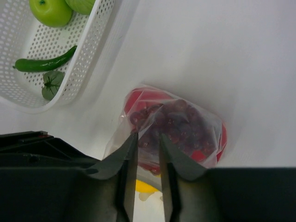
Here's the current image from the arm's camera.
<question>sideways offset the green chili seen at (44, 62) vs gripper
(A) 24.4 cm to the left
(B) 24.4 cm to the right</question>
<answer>A</answer>
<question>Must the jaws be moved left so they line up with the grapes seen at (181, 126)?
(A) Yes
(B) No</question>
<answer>B</answer>
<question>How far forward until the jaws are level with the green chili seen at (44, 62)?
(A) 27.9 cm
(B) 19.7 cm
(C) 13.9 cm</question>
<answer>A</answer>
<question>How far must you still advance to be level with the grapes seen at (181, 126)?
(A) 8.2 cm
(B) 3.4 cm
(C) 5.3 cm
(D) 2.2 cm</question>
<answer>C</answer>
